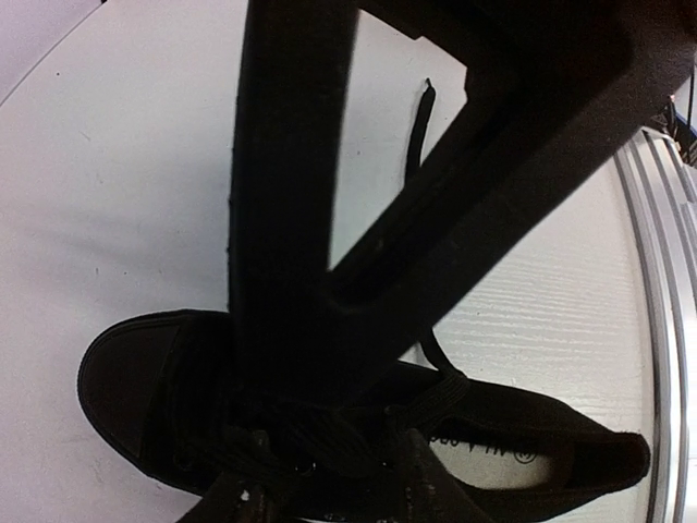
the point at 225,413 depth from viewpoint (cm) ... 13.0
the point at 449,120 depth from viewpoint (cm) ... 26.8
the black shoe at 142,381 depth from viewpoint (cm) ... 13.6
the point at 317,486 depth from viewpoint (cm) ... 11.7
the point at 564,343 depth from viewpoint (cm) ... 18.7
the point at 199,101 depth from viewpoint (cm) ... 28.4
